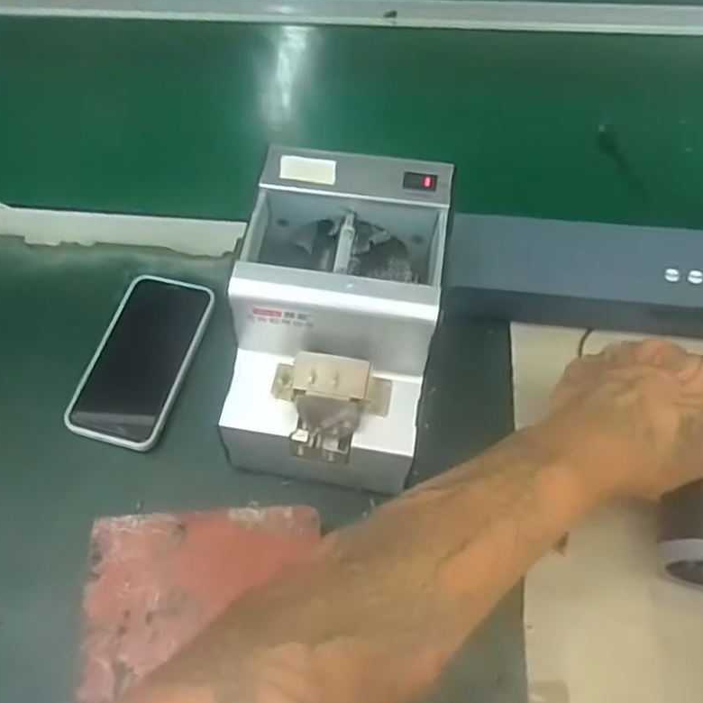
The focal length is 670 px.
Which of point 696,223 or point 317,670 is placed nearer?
point 317,670

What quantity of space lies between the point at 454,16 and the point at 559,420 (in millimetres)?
562

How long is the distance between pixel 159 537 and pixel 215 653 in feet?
0.59

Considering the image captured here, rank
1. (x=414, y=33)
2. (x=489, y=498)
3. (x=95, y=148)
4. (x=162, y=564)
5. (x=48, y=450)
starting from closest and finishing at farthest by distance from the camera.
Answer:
(x=489, y=498), (x=162, y=564), (x=48, y=450), (x=414, y=33), (x=95, y=148)

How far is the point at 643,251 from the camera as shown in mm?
504

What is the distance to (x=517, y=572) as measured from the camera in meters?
0.33

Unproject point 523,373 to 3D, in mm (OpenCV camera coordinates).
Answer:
(128, 17, 525)

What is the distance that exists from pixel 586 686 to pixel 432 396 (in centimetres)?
20.9

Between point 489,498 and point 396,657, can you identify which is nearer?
point 396,657

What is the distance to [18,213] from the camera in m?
0.61

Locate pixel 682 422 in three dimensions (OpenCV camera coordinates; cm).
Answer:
(17.8, 3.9, 38.5)

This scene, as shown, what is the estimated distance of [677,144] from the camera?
675 mm

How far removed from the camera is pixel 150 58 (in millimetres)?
1490

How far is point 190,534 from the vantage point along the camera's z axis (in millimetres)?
411

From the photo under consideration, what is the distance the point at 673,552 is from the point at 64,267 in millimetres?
497

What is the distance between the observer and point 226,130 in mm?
1703

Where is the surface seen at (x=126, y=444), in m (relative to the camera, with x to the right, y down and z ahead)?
(-0.168, 0.069, 0.478)

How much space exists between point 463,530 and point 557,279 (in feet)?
0.86

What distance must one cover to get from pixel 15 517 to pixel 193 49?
134.0cm

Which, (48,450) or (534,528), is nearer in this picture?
(534,528)

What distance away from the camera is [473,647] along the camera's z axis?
0.42 meters

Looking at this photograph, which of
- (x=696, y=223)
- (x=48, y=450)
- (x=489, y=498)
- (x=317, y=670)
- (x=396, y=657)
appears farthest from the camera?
(x=696, y=223)

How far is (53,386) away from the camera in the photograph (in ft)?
1.61
